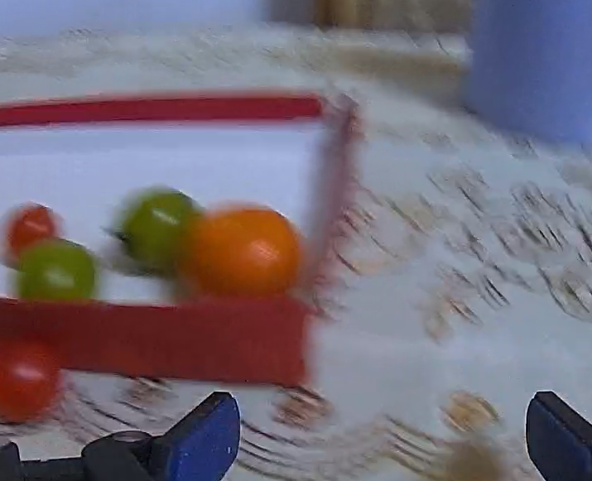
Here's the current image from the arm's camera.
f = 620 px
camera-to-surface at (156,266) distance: 24 cm
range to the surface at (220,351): 18 cm
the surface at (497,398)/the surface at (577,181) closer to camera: The surface at (497,398)
